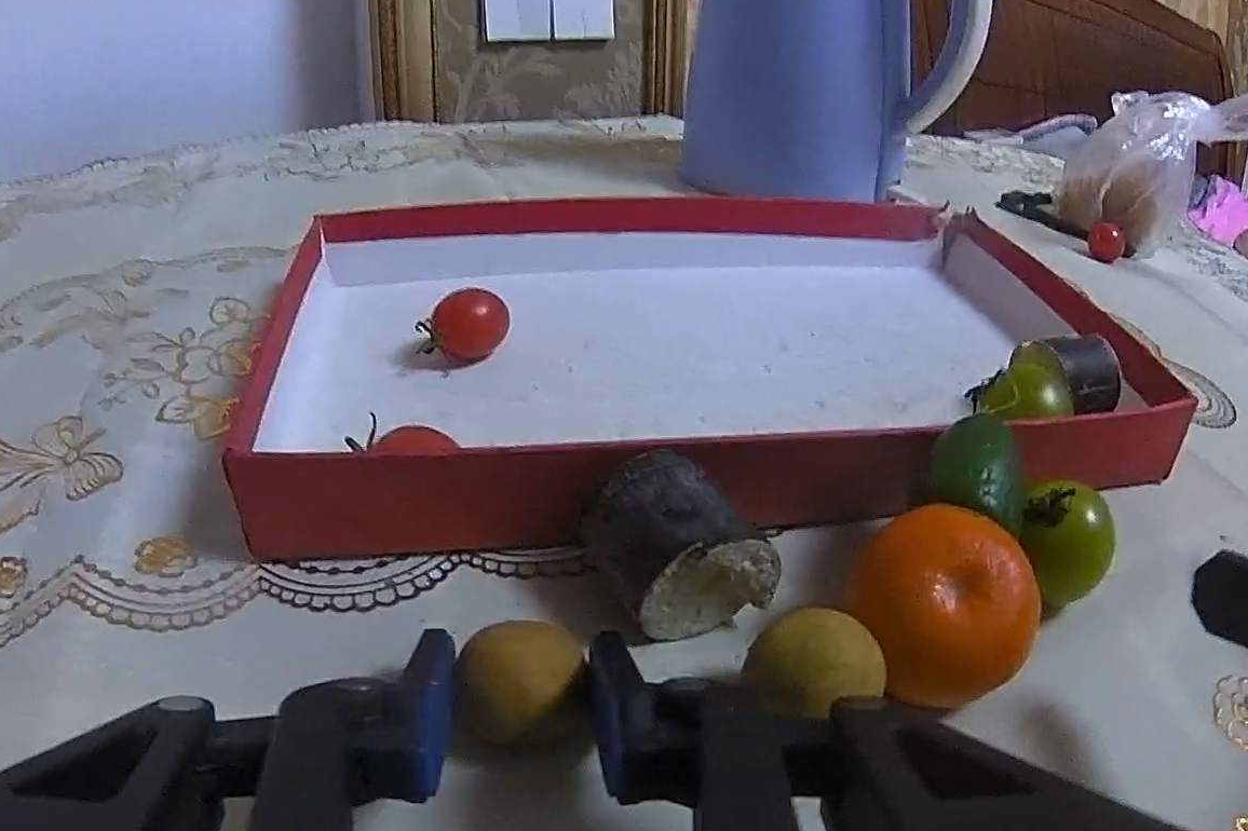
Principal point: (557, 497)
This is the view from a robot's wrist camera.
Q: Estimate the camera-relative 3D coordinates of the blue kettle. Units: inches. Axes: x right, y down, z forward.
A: (6.4, -8.2, 16.5)
